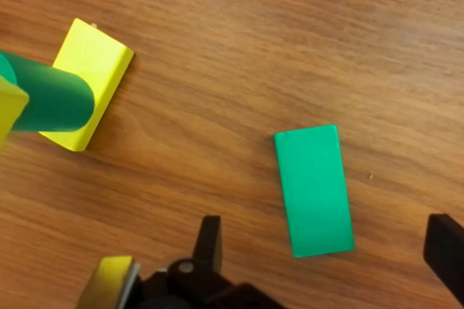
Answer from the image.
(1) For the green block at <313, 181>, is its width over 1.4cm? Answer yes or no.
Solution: yes
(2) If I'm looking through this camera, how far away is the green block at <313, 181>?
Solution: 6.7in
